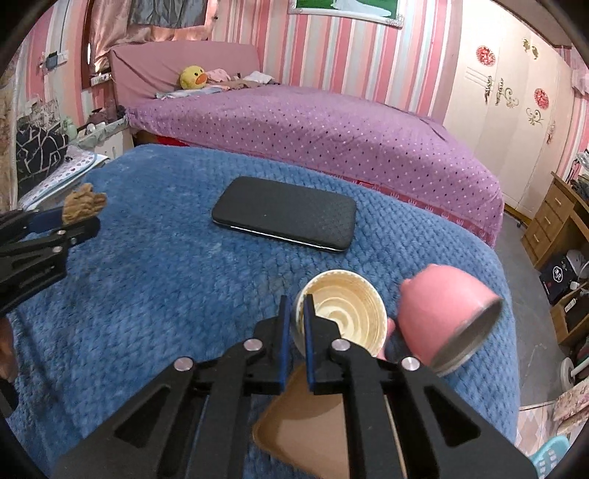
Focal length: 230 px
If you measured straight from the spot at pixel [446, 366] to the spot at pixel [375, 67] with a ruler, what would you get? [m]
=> 2.807 m
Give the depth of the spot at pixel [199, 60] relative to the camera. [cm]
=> 142.1 cm
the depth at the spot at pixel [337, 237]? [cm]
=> 22.2 cm
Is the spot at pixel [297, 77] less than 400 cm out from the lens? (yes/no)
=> yes
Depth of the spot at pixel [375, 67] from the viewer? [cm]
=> 187.4 cm
